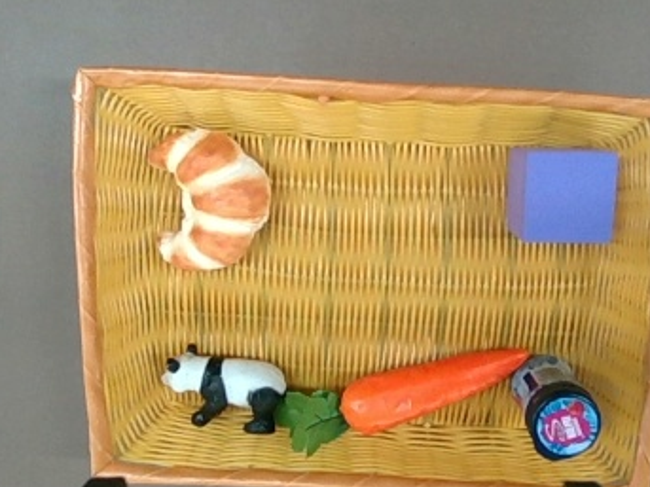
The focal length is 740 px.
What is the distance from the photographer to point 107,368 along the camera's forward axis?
0.527m

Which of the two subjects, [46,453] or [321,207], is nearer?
[321,207]

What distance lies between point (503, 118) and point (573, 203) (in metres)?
0.075

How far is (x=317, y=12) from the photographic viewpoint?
1.755 feet

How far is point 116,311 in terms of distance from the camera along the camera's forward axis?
533mm

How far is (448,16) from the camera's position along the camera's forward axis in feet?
1.733

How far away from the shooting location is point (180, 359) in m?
0.549

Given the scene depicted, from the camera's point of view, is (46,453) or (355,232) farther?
(46,453)

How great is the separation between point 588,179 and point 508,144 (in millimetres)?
76

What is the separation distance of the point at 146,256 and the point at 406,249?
191 mm

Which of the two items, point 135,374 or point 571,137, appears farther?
point 135,374

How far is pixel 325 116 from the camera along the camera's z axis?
508mm

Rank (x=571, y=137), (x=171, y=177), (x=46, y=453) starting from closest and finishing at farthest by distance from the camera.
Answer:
(x=571, y=137) < (x=171, y=177) < (x=46, y=453)

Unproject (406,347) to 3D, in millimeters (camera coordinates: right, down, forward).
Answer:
(63, 79, 556)

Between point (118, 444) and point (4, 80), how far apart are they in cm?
27.7

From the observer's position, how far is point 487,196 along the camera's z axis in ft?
1.758

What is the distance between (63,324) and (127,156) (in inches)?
5.80

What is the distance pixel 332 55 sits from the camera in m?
0.538

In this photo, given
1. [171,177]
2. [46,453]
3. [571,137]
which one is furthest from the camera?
[46,453]

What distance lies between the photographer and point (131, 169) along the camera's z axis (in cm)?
53.5

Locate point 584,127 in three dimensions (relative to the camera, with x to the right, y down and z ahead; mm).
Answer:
(179, -80, 492)

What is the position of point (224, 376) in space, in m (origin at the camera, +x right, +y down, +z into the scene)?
(-0.072, 0.096, 0.541)

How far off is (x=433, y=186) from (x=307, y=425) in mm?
195
